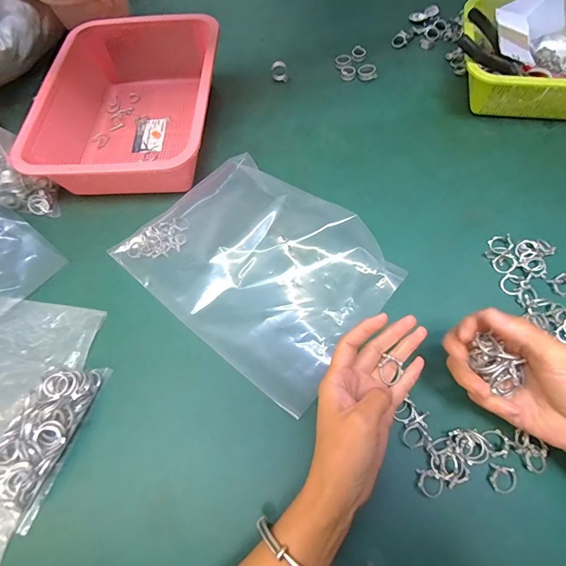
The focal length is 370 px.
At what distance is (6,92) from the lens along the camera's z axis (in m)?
0.58

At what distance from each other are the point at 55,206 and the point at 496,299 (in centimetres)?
54.7

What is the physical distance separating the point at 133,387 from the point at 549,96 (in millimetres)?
607

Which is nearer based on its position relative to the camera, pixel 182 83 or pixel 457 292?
pixel 457 292

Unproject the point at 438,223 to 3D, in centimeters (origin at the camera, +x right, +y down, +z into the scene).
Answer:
(18.6, -7.1, 43.8)

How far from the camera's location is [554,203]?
16.83 inches

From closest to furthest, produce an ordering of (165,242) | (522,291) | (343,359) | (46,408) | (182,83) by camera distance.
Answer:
(343,359)
(46,408)
(522,291)
(165,242)
(182,83)

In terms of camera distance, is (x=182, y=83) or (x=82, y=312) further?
(x=182, y=83)

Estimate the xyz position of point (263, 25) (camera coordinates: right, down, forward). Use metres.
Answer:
(-0.034, -0.458, 0.649)

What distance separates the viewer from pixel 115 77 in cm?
58.9

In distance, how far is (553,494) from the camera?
0.30 metres

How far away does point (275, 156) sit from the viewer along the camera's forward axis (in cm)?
51.3

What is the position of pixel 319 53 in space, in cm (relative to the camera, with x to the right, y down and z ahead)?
(5.9, -37.6, 59.9)

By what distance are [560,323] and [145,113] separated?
60.4 cm

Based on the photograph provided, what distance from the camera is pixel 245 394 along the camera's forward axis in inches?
13.78

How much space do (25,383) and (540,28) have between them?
30.64 inches

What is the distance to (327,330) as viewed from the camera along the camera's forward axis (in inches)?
14.59

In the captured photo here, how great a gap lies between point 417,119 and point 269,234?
29.8 centimetres

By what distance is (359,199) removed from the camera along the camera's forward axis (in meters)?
0.46

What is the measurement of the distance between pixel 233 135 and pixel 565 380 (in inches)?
18.97

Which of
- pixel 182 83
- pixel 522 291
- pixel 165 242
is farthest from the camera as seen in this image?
pixel 182 83

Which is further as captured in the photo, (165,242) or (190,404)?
(165,242)

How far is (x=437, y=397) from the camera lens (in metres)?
0.35
